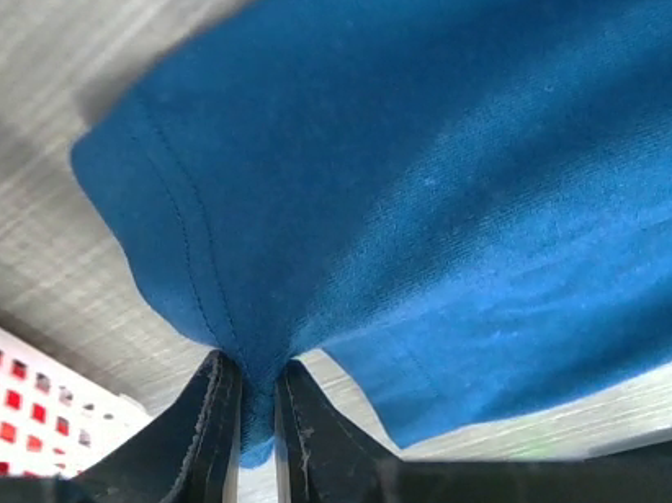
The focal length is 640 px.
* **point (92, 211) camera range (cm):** 19
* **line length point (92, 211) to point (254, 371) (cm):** 9
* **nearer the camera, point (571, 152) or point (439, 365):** point (571, 152)
